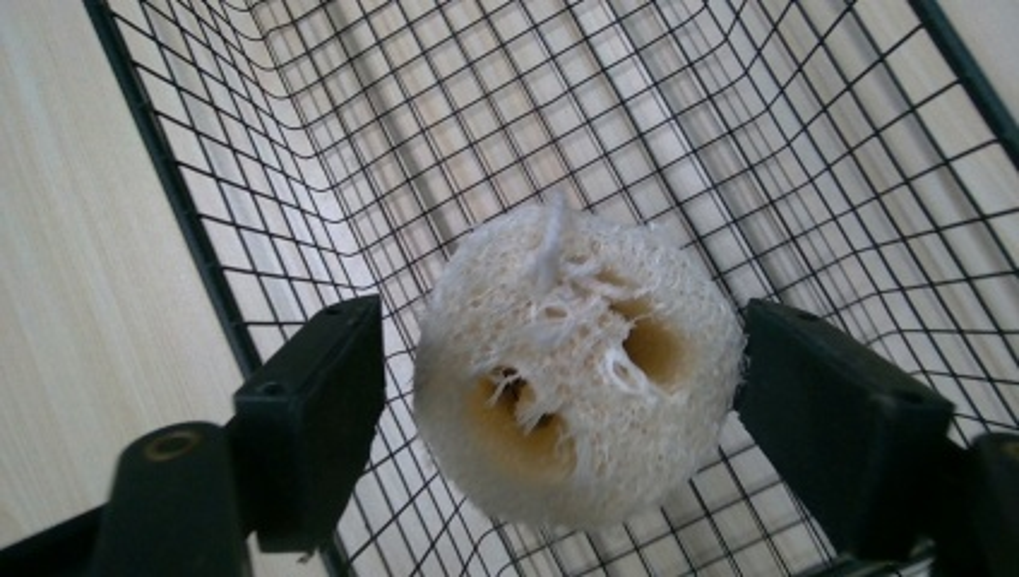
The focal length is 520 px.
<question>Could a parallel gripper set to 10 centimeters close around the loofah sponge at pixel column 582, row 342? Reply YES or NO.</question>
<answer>YES</answer>
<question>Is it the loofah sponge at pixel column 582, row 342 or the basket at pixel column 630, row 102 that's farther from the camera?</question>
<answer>the basket</answer>
